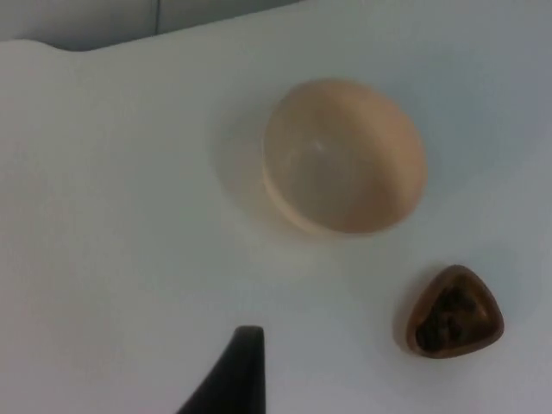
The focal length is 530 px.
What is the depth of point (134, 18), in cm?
50.7
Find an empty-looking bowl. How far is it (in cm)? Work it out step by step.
Location: (346, 170)
Edge pixels: (264, 156), (423, 156)
Apparent size = 423 - 264 = 159 px
Real size ≈ 13.6 cm
Depth = focal length × real size / apparent size = 530 × 13.6 / 159 = 45.3 cm
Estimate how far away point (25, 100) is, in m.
0.454
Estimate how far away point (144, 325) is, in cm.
41.6
